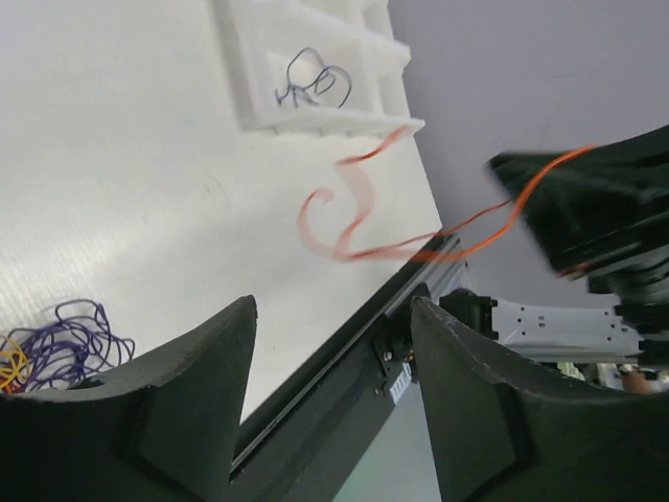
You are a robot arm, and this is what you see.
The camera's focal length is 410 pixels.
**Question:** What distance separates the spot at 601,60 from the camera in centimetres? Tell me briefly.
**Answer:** Estimated at 64.5cm.

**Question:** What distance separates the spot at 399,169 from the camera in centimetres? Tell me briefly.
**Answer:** Estimated at 74.9cm.

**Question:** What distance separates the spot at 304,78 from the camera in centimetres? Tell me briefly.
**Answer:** Estimated at 57.3cm.

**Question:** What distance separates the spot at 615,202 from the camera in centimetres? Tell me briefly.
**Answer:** Estimated at 24.4cm.

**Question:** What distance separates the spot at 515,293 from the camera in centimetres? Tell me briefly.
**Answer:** Estimated at 89.2cm.

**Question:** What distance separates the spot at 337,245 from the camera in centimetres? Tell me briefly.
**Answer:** Estimated at 58.4cm.

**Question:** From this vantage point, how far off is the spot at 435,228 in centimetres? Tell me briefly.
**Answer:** I'd say 83.0cm.

